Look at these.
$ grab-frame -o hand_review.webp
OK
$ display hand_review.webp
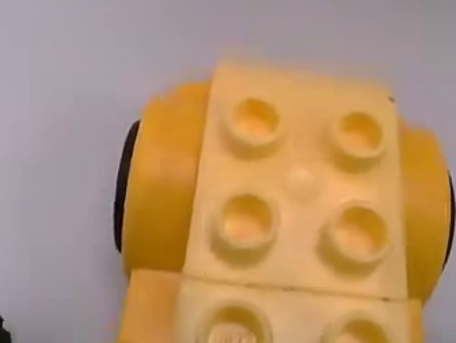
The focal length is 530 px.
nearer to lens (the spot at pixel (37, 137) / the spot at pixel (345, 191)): the spot at pixel (345, 191)
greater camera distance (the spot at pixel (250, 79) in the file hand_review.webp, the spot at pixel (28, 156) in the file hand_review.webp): the spot at pixel (28, 156) in the file hand_review.webp
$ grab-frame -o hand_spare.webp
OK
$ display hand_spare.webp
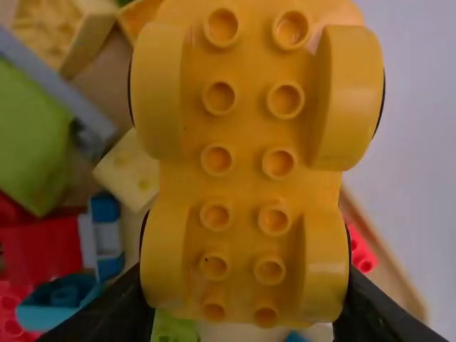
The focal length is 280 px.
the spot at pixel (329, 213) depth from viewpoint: 7.8 centimeters
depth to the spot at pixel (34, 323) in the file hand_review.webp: 10.6 centimeters
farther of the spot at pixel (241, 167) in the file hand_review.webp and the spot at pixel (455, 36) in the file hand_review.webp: the spot at pixel (455, 36) in the file hand_review.webp
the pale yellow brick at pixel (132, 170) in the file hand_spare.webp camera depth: 14.3 centimeters
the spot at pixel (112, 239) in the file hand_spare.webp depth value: 16.0 centimeters
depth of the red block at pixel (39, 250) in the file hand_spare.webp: 14.3 centimeters
